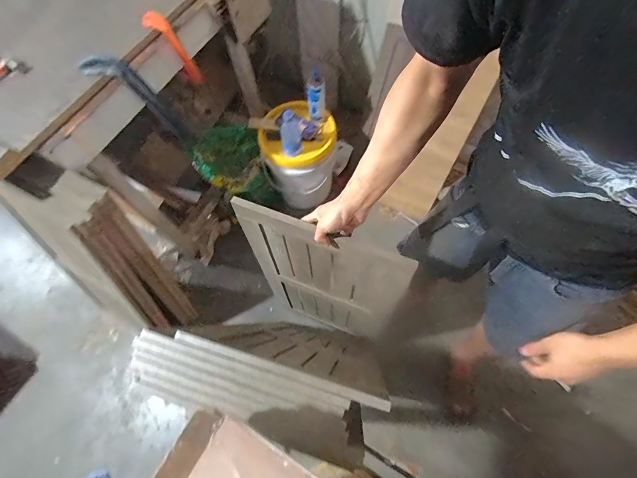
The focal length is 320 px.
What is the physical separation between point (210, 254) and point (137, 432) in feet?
2.391

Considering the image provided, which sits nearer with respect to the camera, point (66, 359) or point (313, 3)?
point (313, 3)

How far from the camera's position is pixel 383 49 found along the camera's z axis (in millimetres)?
1166

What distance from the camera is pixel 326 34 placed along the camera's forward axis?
1.328 m

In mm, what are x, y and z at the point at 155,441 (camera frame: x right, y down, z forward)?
(-595, 738, 1166)

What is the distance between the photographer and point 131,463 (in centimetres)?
114.2

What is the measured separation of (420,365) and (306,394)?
2.725 ft

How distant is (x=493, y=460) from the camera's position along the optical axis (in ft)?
3.876

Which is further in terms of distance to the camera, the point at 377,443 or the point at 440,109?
the point at 377,443

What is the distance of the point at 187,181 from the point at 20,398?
107.9 cm

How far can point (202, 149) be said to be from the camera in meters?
1.368

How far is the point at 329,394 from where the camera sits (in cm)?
53.0

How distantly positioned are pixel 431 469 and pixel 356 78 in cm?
158.0

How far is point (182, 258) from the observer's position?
4.765 feet

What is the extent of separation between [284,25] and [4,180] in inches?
49.63

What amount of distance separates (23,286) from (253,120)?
1.292m

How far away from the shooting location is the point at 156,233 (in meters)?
1.371

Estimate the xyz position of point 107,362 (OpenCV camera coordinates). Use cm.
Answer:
(-83.8, 49.0, 127.1)

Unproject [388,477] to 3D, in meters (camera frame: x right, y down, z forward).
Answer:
(0.239, 0.816, 1.095)

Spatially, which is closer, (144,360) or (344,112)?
(144,360)

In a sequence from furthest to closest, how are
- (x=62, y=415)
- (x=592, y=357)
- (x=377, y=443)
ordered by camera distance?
1. (x=62, y=415)
2. (x=377, y=443)
3. (x=592, y=357)

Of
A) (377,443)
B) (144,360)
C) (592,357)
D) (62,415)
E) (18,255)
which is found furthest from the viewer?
(18,255)

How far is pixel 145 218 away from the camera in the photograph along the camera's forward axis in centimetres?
132.7
